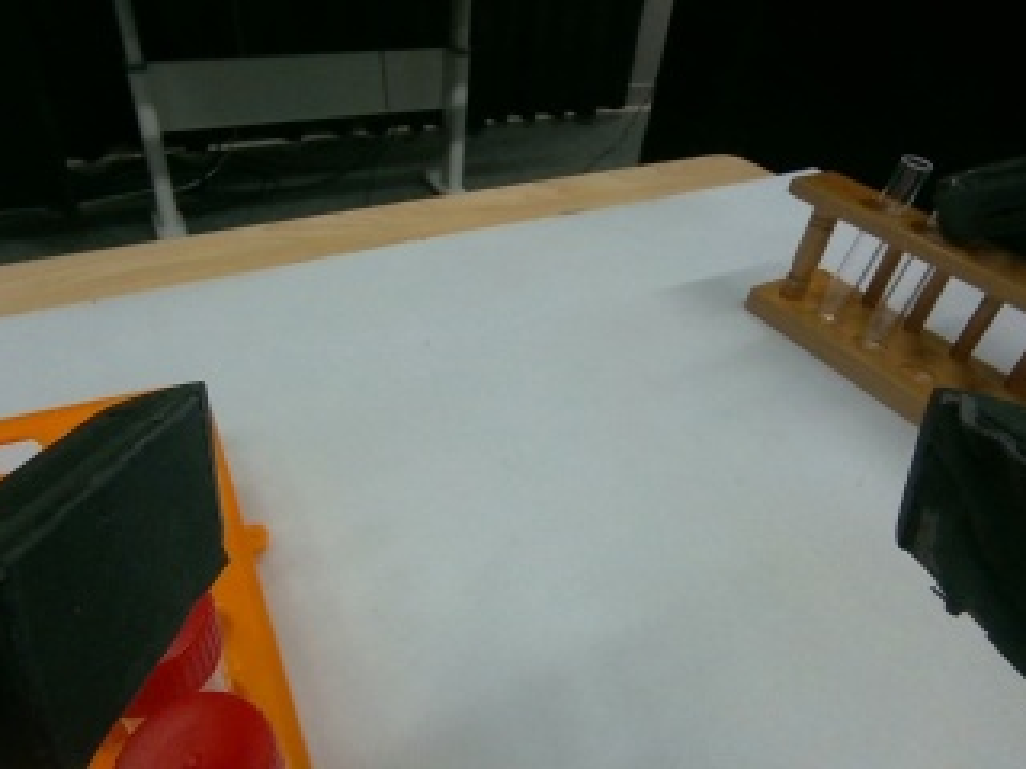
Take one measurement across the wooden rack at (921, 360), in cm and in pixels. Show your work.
Real size ≈ 8.9 cm
Edge pixels: (919, 421), (998, 249)
Apparent size = sqrt((998 - 919)^2 + (421 - 249)^2) = 189 px
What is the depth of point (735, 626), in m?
0.255
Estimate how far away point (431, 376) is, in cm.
35.3
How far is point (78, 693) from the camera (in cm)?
6.3
